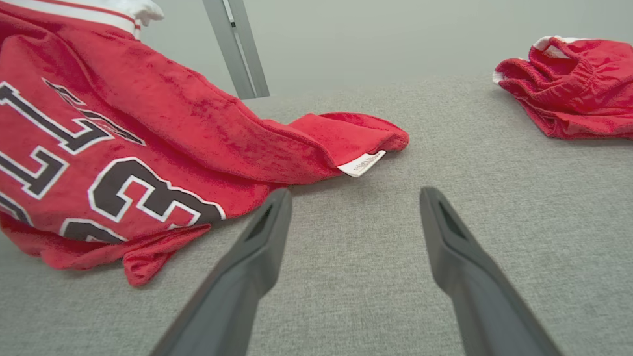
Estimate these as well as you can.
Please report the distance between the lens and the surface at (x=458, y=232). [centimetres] 8.6 centimetres
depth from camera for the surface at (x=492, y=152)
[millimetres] 254 millimetres
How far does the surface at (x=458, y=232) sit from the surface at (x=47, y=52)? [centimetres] 27.7 centimetres
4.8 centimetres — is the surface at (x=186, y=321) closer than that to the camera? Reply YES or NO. NO
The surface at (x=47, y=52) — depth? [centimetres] 22.1 centimetres
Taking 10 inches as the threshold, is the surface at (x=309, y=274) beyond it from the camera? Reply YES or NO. NO
